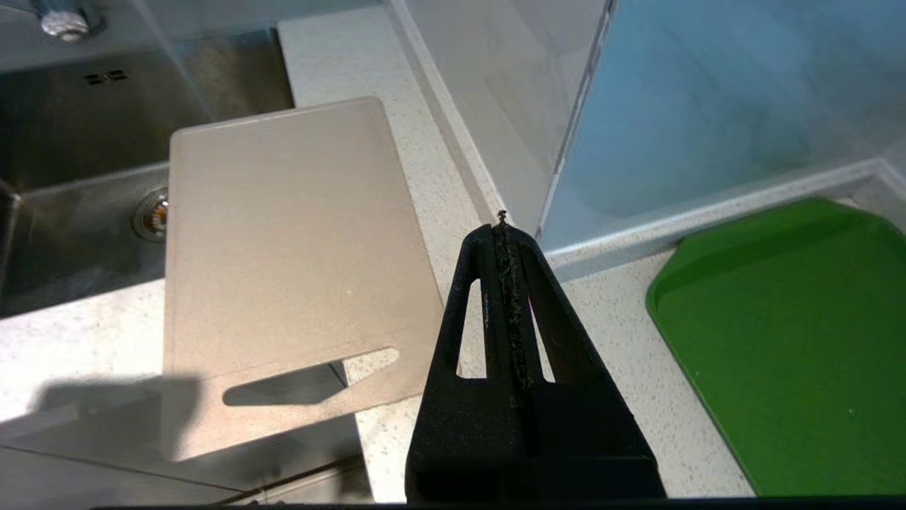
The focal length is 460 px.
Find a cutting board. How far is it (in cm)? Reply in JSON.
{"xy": [303, 287], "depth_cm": 43.8}
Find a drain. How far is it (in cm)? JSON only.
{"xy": [149, 218], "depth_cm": 72.1}
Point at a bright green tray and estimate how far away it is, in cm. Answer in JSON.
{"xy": [778, 287], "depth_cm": 45.0}
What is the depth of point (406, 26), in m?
0.582
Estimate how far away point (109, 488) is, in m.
0.678
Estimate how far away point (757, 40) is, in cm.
26.2
